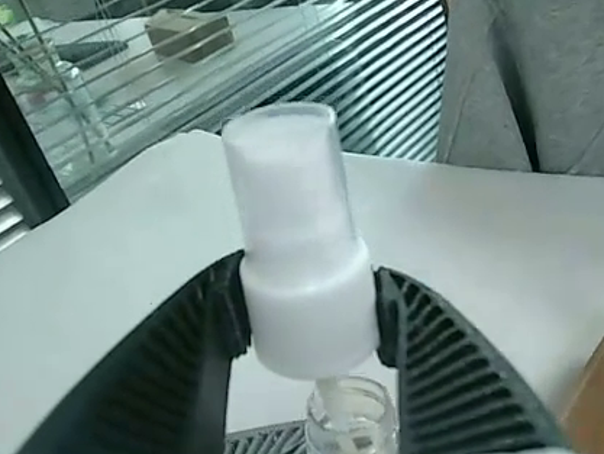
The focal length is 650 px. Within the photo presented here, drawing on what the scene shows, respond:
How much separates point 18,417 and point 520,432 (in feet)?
1.48

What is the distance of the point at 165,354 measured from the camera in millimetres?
103

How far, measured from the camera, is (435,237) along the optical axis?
521 mm

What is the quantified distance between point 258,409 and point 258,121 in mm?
316

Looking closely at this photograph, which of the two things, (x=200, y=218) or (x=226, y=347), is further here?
(x=200, y=218)

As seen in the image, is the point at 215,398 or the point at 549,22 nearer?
the point at 215,398

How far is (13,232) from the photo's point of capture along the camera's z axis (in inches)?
29.86

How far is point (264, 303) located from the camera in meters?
0.12

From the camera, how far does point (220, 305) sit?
0.12 meters

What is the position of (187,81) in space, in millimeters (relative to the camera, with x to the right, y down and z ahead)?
(-167, -211, 949)

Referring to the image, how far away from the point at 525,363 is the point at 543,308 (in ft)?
0.17

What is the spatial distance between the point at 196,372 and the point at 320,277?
0.093 feet

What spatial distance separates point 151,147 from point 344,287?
2.516 feet

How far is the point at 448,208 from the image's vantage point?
1.809ft

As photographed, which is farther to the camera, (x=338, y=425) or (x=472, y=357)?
(x=338, y=425)

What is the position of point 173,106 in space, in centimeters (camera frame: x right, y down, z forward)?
(-18.3, -17.1, 93.0)

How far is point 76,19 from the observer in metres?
0.82

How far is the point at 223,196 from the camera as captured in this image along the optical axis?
0.67m

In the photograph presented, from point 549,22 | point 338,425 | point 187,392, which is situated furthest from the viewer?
point 549,22

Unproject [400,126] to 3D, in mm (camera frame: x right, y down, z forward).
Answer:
(201, -204, 1313)

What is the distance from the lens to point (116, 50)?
863 millimetres

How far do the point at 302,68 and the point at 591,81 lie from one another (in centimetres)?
67.9

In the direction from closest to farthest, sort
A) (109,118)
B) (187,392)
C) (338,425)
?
(187,392), (338,425), (109,118)
